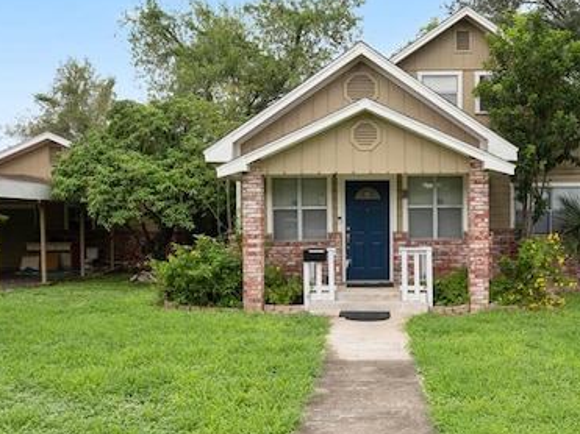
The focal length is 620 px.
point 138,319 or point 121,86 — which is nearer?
point 138,319

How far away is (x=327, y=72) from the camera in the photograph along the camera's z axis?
11.9m

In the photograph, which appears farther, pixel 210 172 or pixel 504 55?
pixel 210 172

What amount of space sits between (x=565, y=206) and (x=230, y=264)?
700 cm

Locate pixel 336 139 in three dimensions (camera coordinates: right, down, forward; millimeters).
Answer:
(774, -1256, 10053)

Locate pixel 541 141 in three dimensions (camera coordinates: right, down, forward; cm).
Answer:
(474, -143, 1121)

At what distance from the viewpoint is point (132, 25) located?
24904 millimetres

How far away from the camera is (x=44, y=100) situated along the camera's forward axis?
123 ft

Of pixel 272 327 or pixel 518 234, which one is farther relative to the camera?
pixel 518 234

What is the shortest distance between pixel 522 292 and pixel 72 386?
7.41 meters

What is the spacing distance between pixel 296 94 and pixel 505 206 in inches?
198

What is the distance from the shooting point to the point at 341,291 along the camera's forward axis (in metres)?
11.3

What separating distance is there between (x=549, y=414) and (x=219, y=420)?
2591mm

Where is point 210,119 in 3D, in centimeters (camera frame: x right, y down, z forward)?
(-206, -257, 1671)

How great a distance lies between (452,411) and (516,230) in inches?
343

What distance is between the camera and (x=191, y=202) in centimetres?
1545

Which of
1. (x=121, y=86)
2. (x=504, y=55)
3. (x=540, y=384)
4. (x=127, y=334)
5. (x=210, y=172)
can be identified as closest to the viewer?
(x=540, y=384)

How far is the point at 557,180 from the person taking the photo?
12770 mm

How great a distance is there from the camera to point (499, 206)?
12807 millimetres

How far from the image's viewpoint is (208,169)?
51.1ft

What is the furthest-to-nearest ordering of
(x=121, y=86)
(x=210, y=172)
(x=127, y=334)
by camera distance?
1. (x=121, y=86)
2. (x=210, y=172)
3. (x=127, y=334)

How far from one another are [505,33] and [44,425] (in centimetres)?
1016

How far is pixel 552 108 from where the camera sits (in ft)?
36.9
